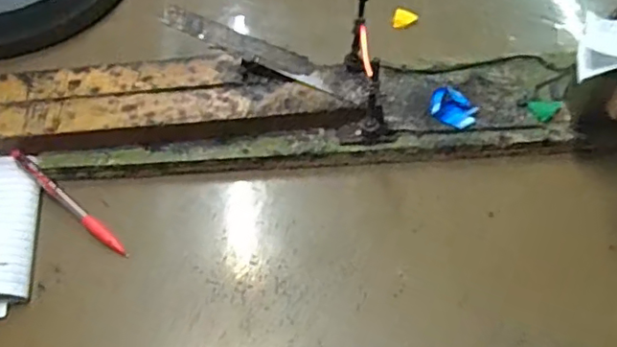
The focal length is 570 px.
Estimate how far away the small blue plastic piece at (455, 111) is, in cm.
50.4
